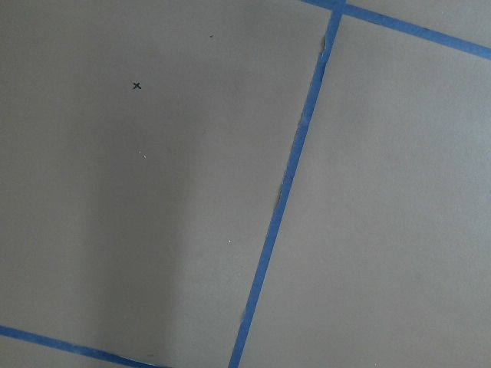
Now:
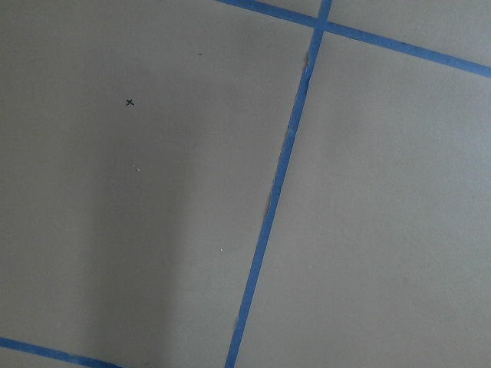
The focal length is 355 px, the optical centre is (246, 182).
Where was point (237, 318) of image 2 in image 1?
[244, 311]
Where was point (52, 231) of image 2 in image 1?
[55, 219]
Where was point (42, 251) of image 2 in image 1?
[44, 238]
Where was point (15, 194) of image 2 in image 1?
[17, 179]
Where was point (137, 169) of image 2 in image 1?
[144, 156]
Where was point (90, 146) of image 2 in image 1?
[95, 131]
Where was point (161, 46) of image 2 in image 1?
[170, 26]
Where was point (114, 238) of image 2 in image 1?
[119, 227]
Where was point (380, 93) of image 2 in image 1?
[399, 82]
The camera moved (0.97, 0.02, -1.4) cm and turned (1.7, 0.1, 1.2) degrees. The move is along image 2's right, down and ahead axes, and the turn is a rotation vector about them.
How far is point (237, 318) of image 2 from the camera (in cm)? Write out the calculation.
Same point in image 1: (244, 311)
Lens distortion: small
Corrected for the turn = (244, 311) rotated by (-1.7, -0.1, -1.2) degrees = (246, 323)
Shift in x = 246 - 237 = 9 px, too small to triangulate
Estimated depth ≈ 37.9 cm
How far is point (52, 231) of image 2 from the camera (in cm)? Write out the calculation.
Same point in image 1: (55, 219)
Lens distortion: small
Corrected for the turn = (55, 219) rotated by (-1.7, -0.1, -1.2) degrees = (54, 234)
Shift in y = 234 - 231 = 3 px, too small to triangulate
Estimated depth ≈ 36.5 cm
